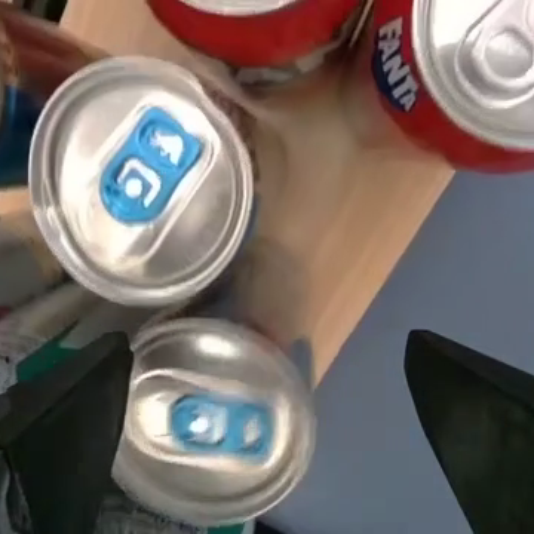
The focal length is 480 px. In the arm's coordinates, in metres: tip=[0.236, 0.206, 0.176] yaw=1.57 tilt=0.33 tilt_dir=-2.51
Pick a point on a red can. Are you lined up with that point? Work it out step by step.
Red can: pixel (273, 37)
Where the gripper would land: (268, 356)
Offset right in the picture ≈ 0.000 m
Offset up in the picture ≈ 0.074 m
Picture right, in the arm's axes = (cos(yaw), sin(yaw)) = (cos(1.57), sin(1.57)) = (0.001, 1.000)
Picture up, in the arm's axes = (-sin(yaw), cos(yaw)) = (-1.000, 0.001)
Move = offset right × picture right + offset up × picture up = 0.000 × (0.001, 1.000) + 0.074 × (-1.000, 0.001) = (-0.074, 0.000) m
Target = tip + move = (0.236, 0.206) + (-0.074, 0.000) = (0.162, 0.206) m
Distance to move = √((-0.074)² + 0.000²) = 0.074 m
Lined up (within 0.02 m)? 0.074 ≥ 0.02, so no
